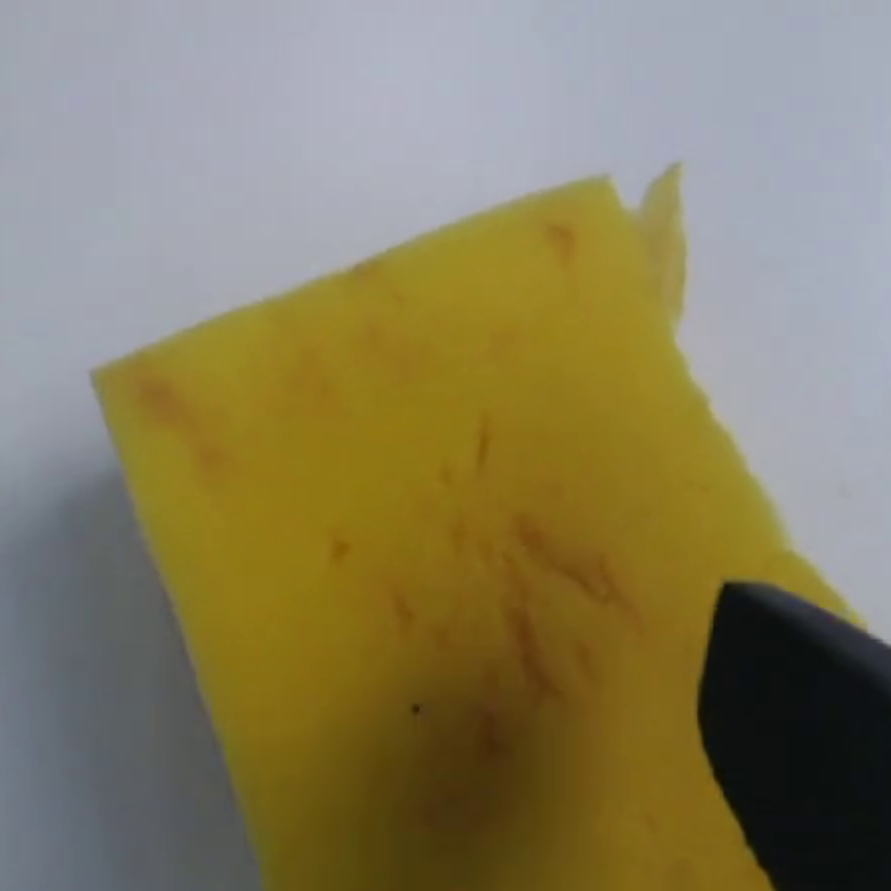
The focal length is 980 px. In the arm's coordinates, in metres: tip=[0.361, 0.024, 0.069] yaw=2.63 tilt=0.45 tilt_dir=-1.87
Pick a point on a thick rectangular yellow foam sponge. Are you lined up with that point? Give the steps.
Thick rectangular yellow foam sponge: at (468, 602)
Going straight down, the gripper lands at: (336, 656)
Gap right in the image ≈ 0.020 m
Gap up in the image ≈ 0.009 m
Image right, in the arm's axes = (cos(yaw), sin(yaw)) = (cos(2.63), sin(2.63)) = (-0.872, 0.490)
Image up, in the arm's axes = (-sin(yaw), cos(yaw)) = (-0.490, -0.872)
Move = gap right × image right + gap up × image up = 0.020 × (-0.872, 0.490) + 0.009 × (-0.490, -0.872) = (-0.022, 0.002) m
New position = tip + move = (0.361, 0.024) + (-0.022, 0.002) = (0.339, 0.026) m
Distance to move = √((-0.022)² + 0.002²) = 0.022 m
Lined up (within 0.02 m)? 0.022 ≥ 0.02, so no
